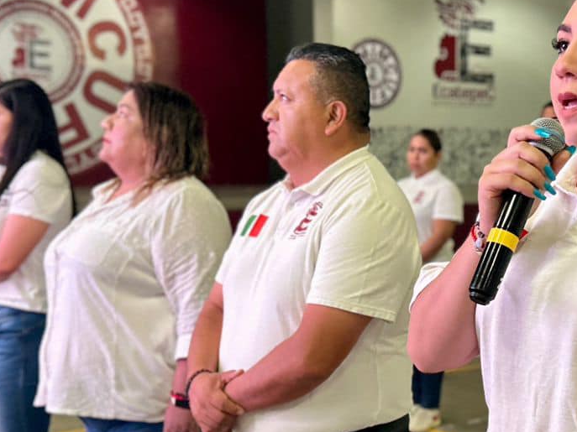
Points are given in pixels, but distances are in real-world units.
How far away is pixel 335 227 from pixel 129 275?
729 mm

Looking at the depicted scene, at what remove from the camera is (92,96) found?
44.1 feet

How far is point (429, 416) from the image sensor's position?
4.82 meters

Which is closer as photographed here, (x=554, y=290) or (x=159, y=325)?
(x=554, y=290)

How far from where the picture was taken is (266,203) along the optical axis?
82.8 inches

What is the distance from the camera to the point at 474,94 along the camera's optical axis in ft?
48.4

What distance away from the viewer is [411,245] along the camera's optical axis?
1.95 metres

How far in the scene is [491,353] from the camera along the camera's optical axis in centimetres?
118

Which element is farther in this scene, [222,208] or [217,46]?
[217,46]

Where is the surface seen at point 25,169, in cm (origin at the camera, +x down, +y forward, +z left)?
(-13, 297, 76)

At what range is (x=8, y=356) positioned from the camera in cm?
287

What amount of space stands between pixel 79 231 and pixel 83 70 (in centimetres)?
1130

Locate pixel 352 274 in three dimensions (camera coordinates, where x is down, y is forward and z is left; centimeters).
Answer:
(11, 180, -12)

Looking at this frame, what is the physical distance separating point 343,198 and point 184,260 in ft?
2.10

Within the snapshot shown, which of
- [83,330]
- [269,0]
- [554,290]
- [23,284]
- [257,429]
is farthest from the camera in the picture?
[269,0]

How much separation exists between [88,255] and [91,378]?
290 mm

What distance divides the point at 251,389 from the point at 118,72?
40.3 feet

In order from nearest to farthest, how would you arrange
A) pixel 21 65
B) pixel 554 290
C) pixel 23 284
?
pixel 554 290
pixel 23 284
pixel 21 65

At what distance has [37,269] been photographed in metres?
2.98

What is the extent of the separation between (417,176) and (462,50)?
9770 millimetres

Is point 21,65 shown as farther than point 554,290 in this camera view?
Yes

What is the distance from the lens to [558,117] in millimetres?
1101

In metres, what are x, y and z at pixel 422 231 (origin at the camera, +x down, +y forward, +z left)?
(0.08, 4.95, -0.67)
